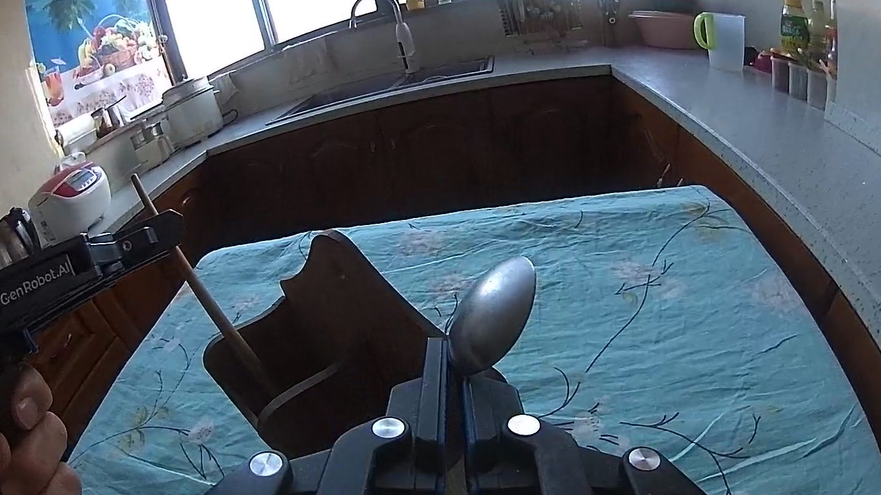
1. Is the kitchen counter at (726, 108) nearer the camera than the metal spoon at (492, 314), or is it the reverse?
The metal spoon.
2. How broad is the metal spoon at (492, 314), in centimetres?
About 1.8 centimetres.
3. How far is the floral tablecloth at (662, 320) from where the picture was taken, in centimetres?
About 29.6 centimetres.
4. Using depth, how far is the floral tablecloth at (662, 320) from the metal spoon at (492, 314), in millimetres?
About 264 millimetres.
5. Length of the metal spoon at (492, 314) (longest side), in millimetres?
About 37 millimetres.
